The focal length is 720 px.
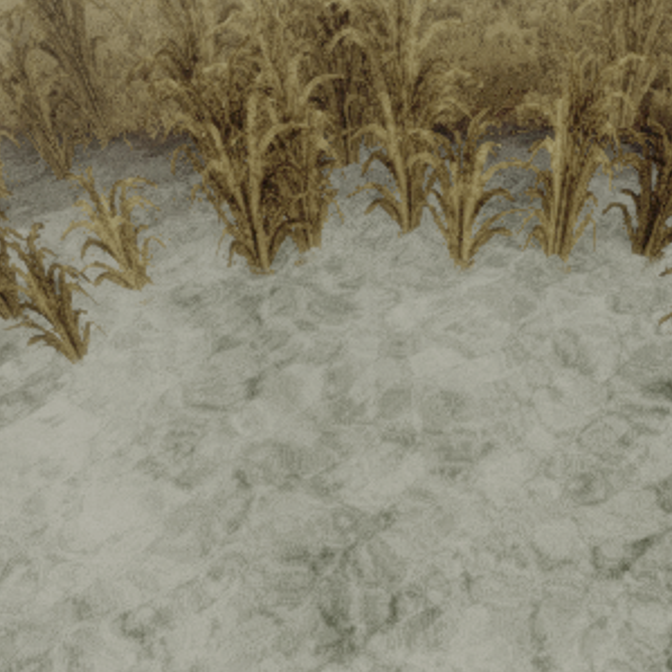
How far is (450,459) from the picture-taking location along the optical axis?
4.55m

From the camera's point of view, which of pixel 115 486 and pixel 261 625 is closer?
pixel 261 625

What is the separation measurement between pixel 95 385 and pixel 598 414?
3.45 metres

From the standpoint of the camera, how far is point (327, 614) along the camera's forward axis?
4.00 m

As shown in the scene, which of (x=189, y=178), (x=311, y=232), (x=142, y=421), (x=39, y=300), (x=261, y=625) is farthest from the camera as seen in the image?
(x=189, y=178)

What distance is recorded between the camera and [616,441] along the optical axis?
453 cm

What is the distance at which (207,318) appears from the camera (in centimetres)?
551

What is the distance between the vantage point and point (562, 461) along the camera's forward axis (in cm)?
448

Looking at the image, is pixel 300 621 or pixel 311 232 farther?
pixel 311 232

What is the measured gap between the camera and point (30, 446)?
4.84 m

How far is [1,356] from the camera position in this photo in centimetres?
541

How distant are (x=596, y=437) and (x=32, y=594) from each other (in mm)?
3509

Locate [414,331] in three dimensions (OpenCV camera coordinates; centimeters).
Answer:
(55, -4, 522)

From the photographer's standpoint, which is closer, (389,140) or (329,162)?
(389,140)

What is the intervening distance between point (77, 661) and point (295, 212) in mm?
3259

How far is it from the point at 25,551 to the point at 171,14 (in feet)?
14.7

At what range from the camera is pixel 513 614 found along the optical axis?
394 centimetres

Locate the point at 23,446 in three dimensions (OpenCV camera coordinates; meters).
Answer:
(-2.15, 0.74, 4.85)

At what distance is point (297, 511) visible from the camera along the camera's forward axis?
14.4 feet

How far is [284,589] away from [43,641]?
4.47 ft

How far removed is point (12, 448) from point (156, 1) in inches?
151

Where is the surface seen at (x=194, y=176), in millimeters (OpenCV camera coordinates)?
(-1353, -1518, 6665)

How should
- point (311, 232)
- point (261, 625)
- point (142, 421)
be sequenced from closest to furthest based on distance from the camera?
point (261, 625)
point (142, 421)
point (311, 232)
